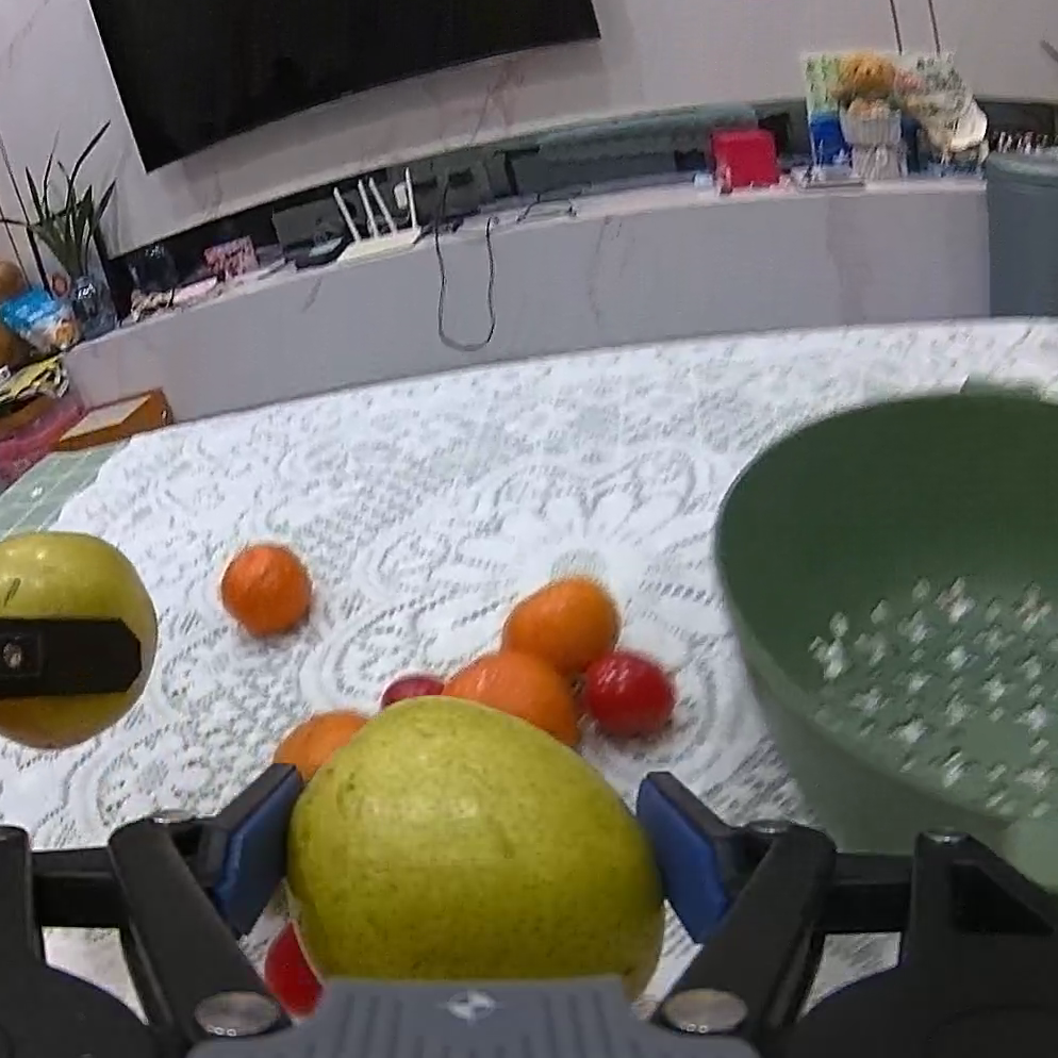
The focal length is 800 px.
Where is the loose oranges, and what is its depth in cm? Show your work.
Location: (540, 645)
Endpoints: (521, 601), (614, 647)
Span in pixels = √((614 − 521)² + (647 − 601)²) = 104 px
True span ≈ 3.7 cm
Depth = focal length × true span ÷ span in pixels = 800 × 3.7 ÷ 104 = 28.5 cm
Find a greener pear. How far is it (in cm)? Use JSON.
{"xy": [470, 847], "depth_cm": 10.6}
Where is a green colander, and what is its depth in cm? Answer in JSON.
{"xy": [1018, 645], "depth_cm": 25.0}
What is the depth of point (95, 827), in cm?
29.9
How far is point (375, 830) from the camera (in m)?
0.109
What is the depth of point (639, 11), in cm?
142.4
